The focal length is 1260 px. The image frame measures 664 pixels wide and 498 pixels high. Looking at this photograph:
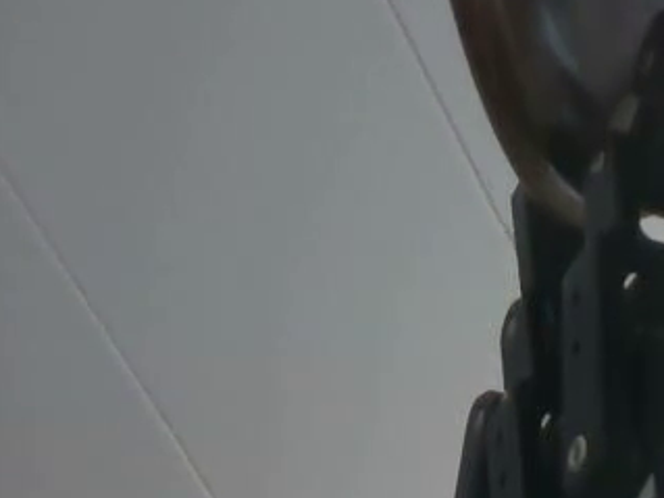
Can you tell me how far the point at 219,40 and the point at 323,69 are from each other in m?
0.10

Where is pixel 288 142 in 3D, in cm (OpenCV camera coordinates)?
(-4.1, -10.0, 121.9)

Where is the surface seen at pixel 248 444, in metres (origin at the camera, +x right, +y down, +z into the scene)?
(-0.084, 0.197, 1.269)

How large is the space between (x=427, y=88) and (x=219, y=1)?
0.21 meters

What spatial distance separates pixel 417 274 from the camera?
1.25 metres

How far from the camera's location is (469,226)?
123.8cm

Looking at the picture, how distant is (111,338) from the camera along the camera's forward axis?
1247 millimetres

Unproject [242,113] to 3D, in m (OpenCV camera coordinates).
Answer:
(-0.083, -0.126, 1.213)

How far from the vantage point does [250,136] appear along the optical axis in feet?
3.99

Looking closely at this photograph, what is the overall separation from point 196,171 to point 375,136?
17.3 cm

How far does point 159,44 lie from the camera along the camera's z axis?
1.20 m

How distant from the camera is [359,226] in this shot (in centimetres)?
123.5

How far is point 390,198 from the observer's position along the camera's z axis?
123.2 cm

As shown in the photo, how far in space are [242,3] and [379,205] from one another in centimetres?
22.5

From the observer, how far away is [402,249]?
1241 mm

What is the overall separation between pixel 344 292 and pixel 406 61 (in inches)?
9.05

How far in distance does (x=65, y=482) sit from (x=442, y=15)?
585mm

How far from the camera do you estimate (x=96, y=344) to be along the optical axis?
1246 millimetres
